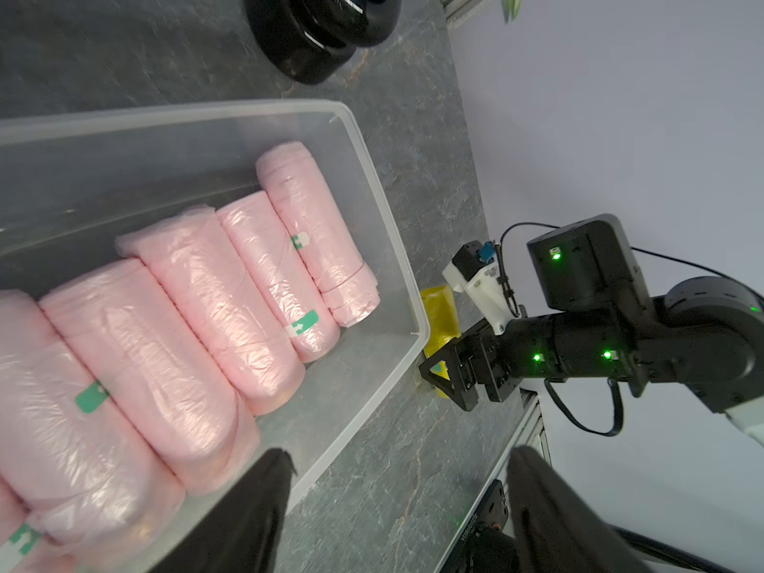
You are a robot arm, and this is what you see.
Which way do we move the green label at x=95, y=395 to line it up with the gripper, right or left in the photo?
right
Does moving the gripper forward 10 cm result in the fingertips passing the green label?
yes
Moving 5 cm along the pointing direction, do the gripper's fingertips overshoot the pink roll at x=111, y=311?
no
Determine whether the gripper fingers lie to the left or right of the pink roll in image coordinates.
right
